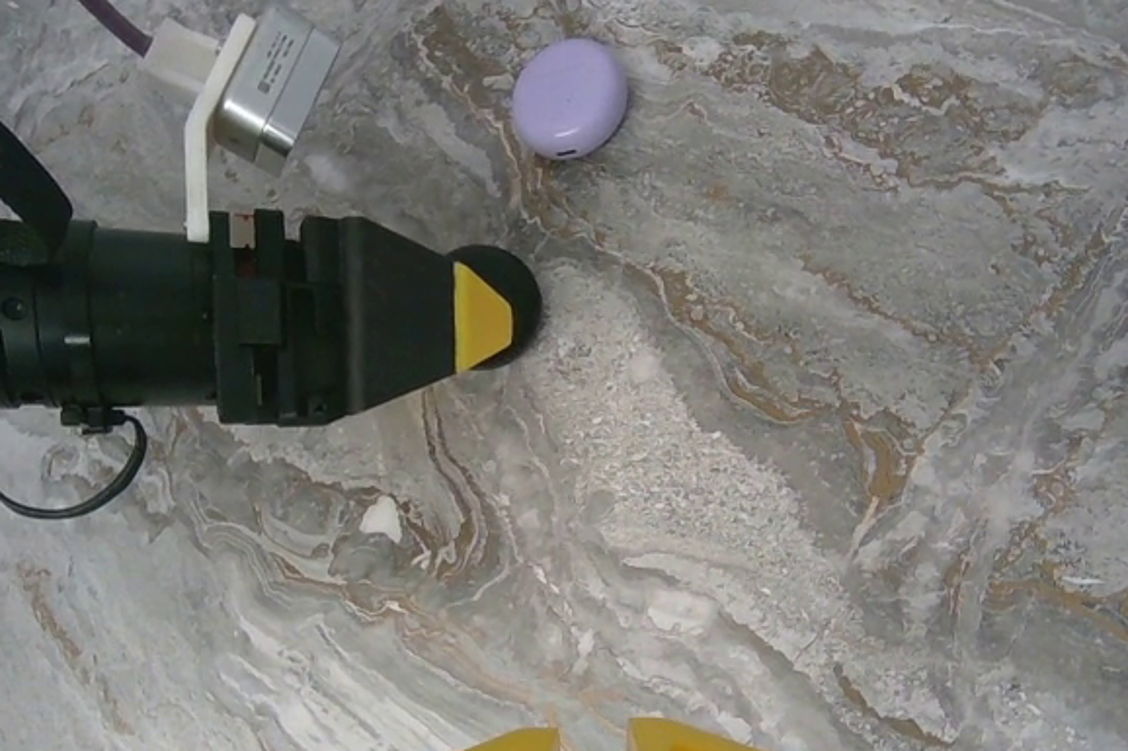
The estimated width of the lilac disc at pixel (570, 96) is 2 inches.
The lilac disc at pixel (570, 96) has a depth from the camera of 12 inches.
